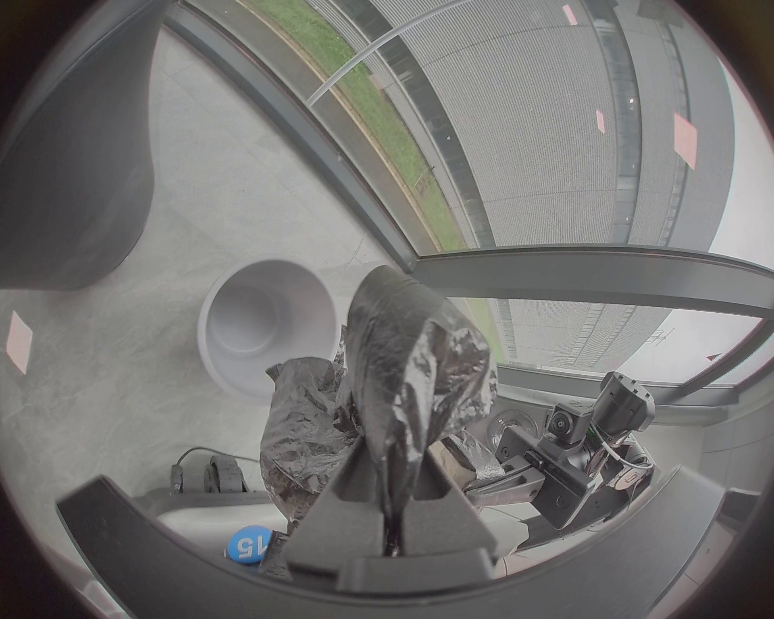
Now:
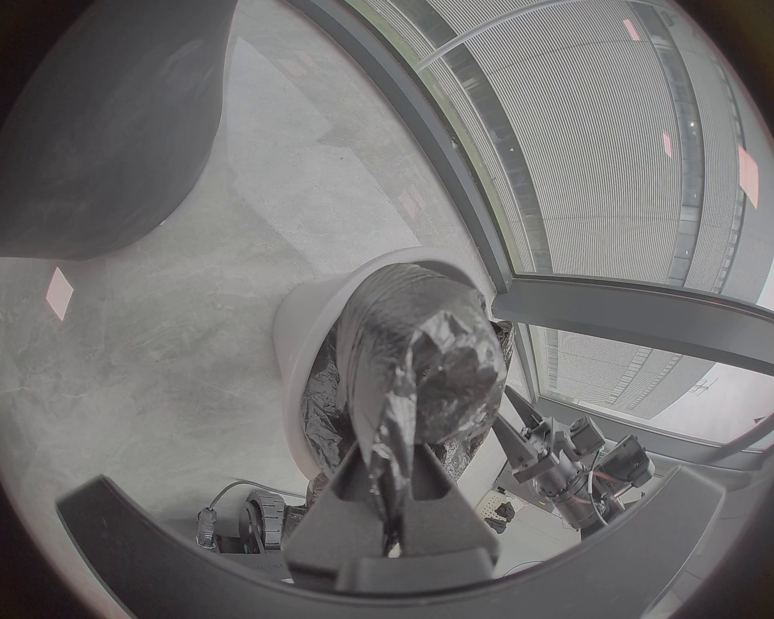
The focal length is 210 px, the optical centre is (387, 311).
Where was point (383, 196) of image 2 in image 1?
[280, 212]
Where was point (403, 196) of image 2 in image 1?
[297, 208]
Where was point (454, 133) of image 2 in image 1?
[340, 148]
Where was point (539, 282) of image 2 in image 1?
[439, 260]
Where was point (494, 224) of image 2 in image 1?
[388, 217]
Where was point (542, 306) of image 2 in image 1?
[440, 280]
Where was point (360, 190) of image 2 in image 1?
[260, 211]
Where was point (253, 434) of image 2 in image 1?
[204, 404]
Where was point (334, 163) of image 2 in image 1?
[238, 195]
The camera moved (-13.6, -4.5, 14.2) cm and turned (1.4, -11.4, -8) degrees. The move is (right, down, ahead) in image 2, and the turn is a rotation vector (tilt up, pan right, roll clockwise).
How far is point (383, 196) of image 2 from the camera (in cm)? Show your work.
Match in image 1: (280, 212)
Lens distortion: too large to triangulate
Estimated depth ≈ 39.1 cm
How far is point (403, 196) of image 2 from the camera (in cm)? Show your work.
Match in image 1: (297, 208)
Lens distortion: too large to triangulate
Estimated depth ≈ 42.0 cm
